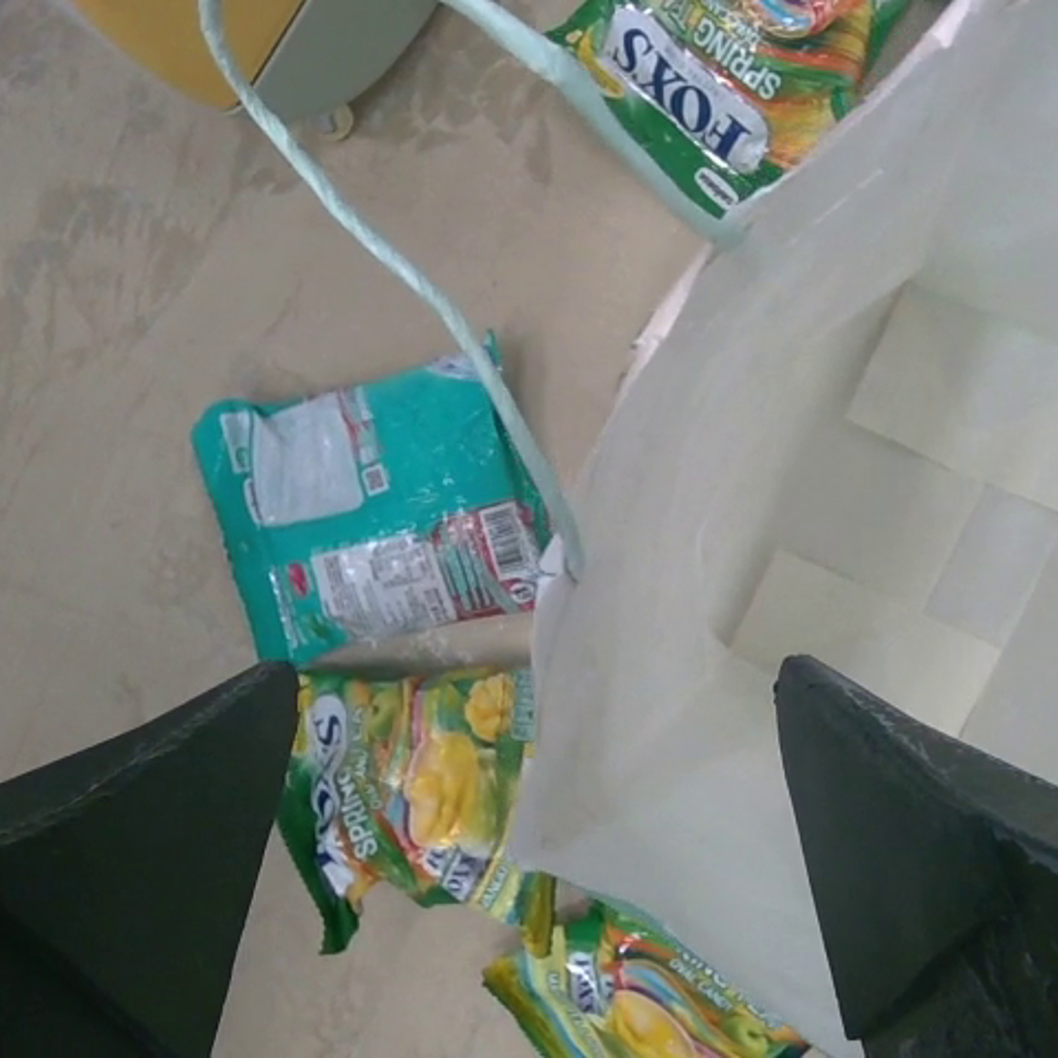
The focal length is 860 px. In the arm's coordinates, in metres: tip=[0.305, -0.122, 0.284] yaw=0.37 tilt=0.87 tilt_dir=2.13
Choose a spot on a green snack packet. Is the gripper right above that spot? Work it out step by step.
Green snack packet: at (406, 765)
Where the gripper would land: (569, 660)
Error right in the picture ≈ -0.113 m
Error up in the picture ≈ -0.072 m
Picture right, in the arm's axes = (cos(yaw), sin(yaw)) = (cos(0.37), sin(0.37)) = (0.932, 0.362)
Picture up, in the arm's axes = (-sin(yaw), cos(yaw)) = (-0.362, 0.932)
Move = error right * picture right + error up * picture up = -0.113 * (0.932, 0.362) + (-0.072) * (-0.362, 0.932) = (-0.079, -0.108) m
New position = tip + move = (0.305, -0.122) + (-0.079, -0.108) = (0.226, -0.230) m
Length of the move = sqrt((-0.079)^2 + (-0.108)^2) = 0.134 m
Lined up (within 0.02 m)? 0.134 >= 0.02, so no
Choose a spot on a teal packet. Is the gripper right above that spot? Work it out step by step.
Teal packet: at (378, 505)
Where the gripper would land: (569, 660)
Error right in the picture ≈ -0.134 m
Error up in the picture ≈ 0.042 m
Picture right, in the arm's axes = (cos(yaw), sin(yaw)) = (cos(0.37), sin(0.37)) = (0.932, 0.362)
Picture up, in the arm's axes = (-sin(yaw), cos(yaw)) = (-0.362, 0.932)
Move = error right * picture right + error up * picture up = -0.134 * (0.932, 0.362) + 0.042 * (-0.362, 0.932) = (-0.140, -0.009) m
New position = tip + move = (0.305, -0.122) + (-0.140, -0.009) = (0.165, -0.131) m
Length of the move = sqrt((-0.140)^2 + (-0.009)^2) = 0.140 m
Lined up (within 0.02 m)? 0.140 >= 0.02, so no
